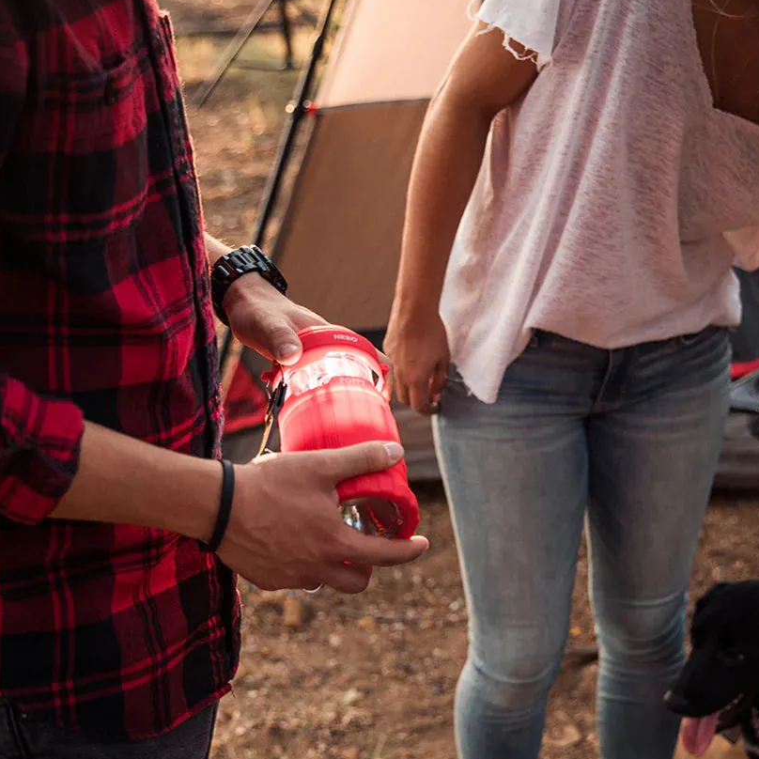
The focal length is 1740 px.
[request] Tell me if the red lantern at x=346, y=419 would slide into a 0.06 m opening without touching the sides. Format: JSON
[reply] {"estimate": false}
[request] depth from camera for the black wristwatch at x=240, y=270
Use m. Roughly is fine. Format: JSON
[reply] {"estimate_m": 1.5}
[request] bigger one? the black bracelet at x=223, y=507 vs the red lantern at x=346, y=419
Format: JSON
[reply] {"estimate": "red lantern"}
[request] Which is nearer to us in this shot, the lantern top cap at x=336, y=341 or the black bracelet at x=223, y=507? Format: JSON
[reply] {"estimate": "black bracelet"}
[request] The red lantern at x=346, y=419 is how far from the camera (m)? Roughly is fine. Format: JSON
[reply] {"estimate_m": 1.4}
